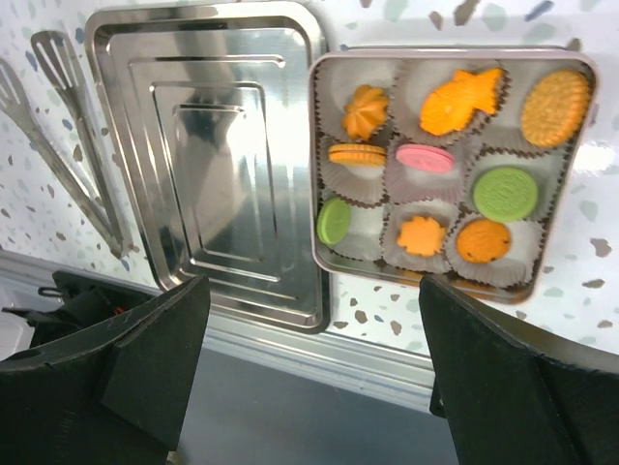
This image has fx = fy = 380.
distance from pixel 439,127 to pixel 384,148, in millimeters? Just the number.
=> 44
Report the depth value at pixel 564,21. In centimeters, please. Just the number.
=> 24.7
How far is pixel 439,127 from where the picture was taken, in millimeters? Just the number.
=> 278
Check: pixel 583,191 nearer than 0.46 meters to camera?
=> Yes
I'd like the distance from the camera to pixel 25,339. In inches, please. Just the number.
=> 18.3
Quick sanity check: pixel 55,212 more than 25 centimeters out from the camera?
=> Yes
